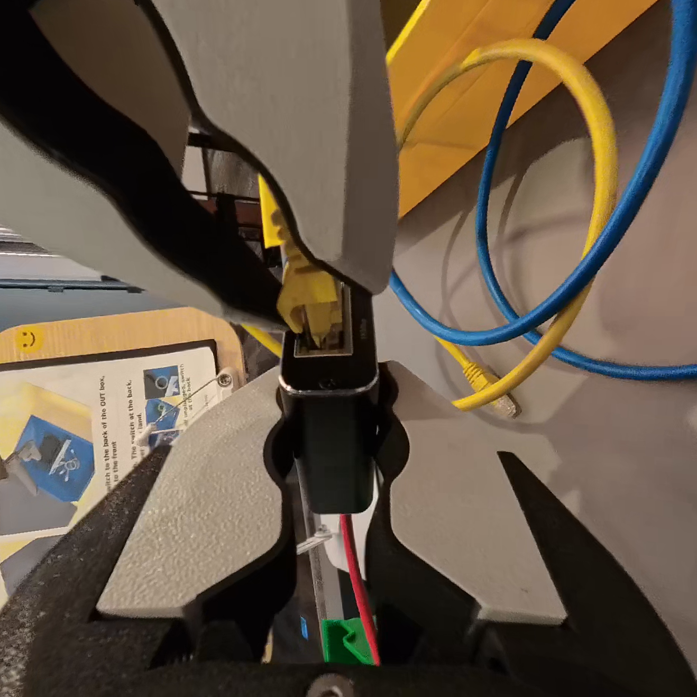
- farther of the black switch near (332,439) and the spot at pixel (546,553): the black switch near (332,439)
- depth at the spot at pixel (77,290): 388cm
- depth at the spot at pixel (639,519): 19cm
- the spot at pixel (628,378) camera distance: 20cm
- point-to-point distance the black switch near (332,439)–the spot at pixel (361,312): 3cm
